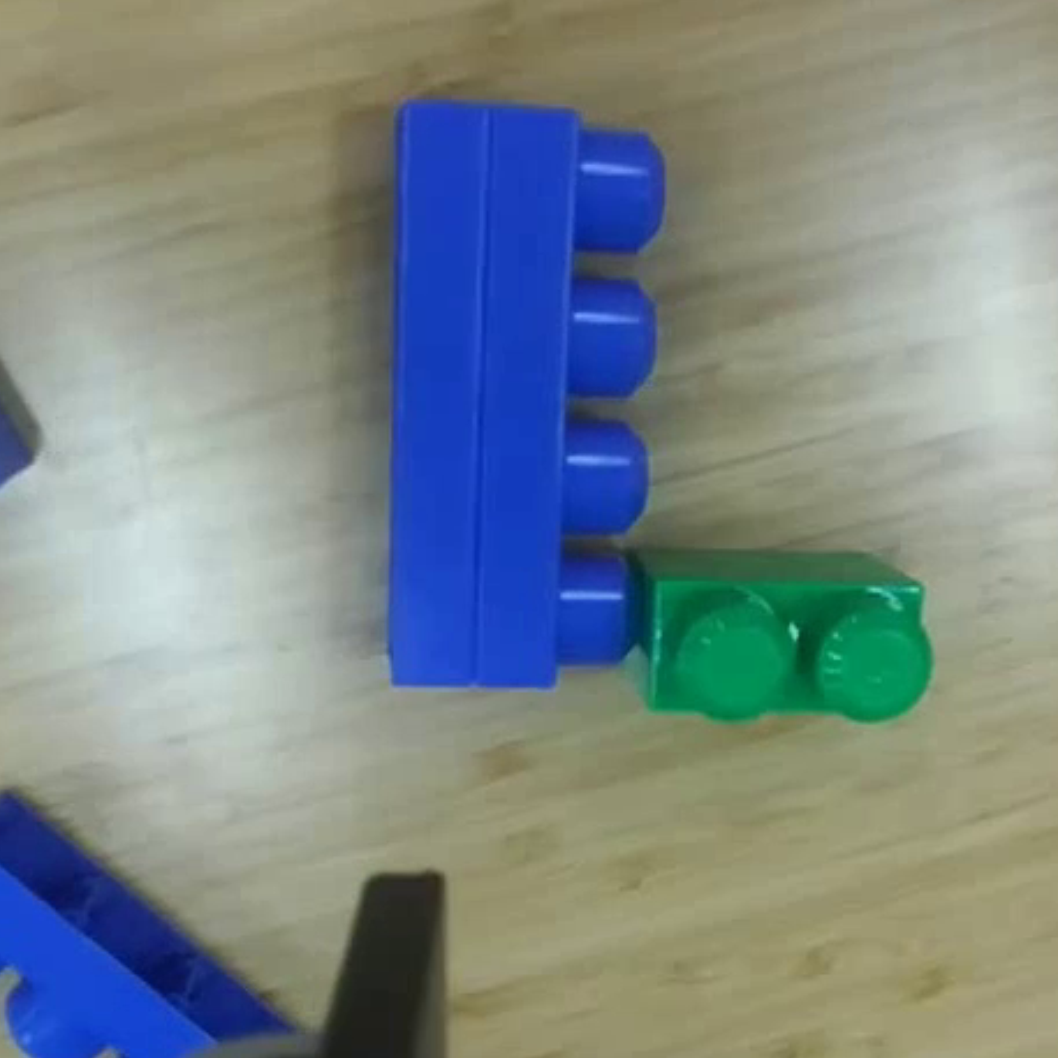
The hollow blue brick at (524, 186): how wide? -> Approx. 54 mm
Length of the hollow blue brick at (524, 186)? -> Approx. 125 mm
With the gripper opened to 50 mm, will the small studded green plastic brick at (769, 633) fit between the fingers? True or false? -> True
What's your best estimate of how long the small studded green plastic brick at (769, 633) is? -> Approx. 66 mm
